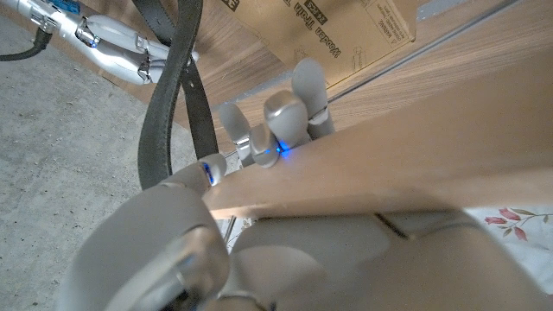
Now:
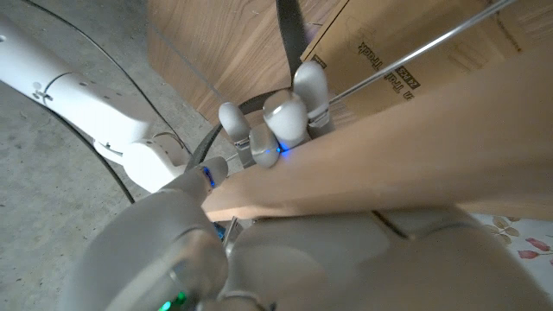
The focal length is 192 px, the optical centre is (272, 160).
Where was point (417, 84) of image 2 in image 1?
[325, 19]
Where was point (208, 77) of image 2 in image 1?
hidden
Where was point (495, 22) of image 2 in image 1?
out of view
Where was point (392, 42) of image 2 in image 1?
out of view
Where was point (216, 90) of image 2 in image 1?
hidden
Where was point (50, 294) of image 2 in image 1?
out of view
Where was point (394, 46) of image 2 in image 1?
out of view
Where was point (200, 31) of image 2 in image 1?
out of view
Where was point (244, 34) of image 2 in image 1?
out of view
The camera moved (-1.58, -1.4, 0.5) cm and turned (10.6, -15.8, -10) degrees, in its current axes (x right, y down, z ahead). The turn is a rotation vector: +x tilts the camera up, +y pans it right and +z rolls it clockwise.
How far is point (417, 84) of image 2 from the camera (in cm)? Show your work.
Match in image 1: (325, 19)
Lens distortion: small, but non-square pixels can throw off triangulation
Estimated depth ≈ 21.0 cm
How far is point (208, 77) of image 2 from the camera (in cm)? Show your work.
Match in image 1: hidden, so can't triangulate
Estimated depth ≈ 54.3 cm
